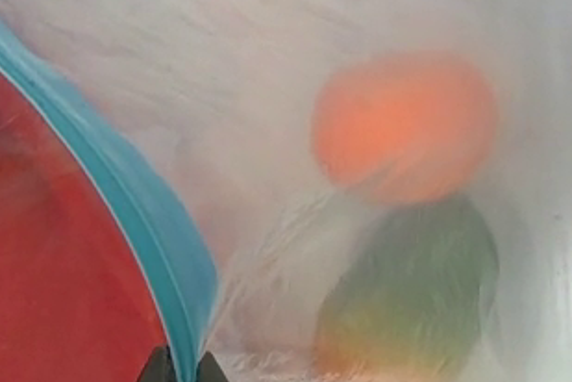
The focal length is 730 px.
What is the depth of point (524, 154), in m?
0.337
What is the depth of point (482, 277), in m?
0.342
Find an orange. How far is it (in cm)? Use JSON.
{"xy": [404, 125], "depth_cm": 34.8}
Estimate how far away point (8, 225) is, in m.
0.185
